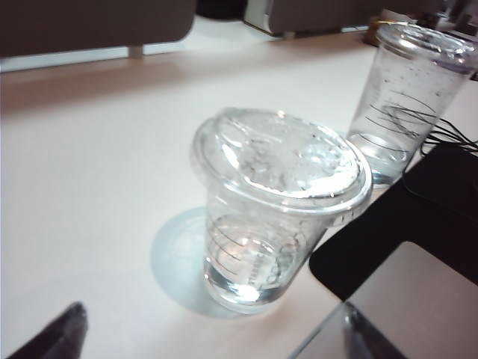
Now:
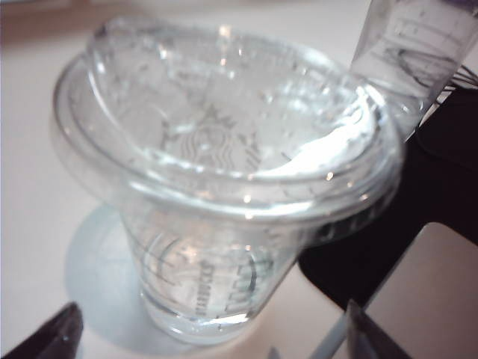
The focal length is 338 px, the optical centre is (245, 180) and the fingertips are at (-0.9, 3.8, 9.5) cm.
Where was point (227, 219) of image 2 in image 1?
[273, 210]
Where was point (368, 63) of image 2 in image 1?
[364, 123]
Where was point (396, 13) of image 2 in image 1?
[385, 87]
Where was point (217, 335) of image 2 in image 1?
[254, 307]
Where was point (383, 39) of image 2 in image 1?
[376, 105]
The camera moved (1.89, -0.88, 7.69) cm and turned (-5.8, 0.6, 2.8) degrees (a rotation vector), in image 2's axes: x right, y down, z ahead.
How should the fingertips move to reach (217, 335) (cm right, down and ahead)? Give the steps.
In image 1: (254, 307)
Lens distortion: small
Corrected for the turn = (254, 307) rotated by (5.8, -0.6, -2.8) degrees = (255, 269)
Disparity in y = 269 − 335 = -66 px
Pixels from centre = 269 − 180 = 89 px
Depth = (focal length × move down − pixels from centre × move ahead) / disparity = (338 × (-0.88) − 89 × 7.69) / (-66) = (-297.44 − 684.41) / (-66) = -981.85 / (-66) = 14.9 cm
Right of the camera = (x − centre x) × depth / focal length = (217 − 245) × 14.9 / 338 = -1.2 cm
Down from the camera = (y − centre y) × depth / focal length = (335 − 180) × 14.9 / 338 = 6.8 cm
Offset = (right, down, depth) − fingertips = (-1.2, 6.8, 14.9) − (-0.9, 3.8, 9.5) = (-0.3, 3.0, 5.4) cm
Would closing now pinch that exact spot? no
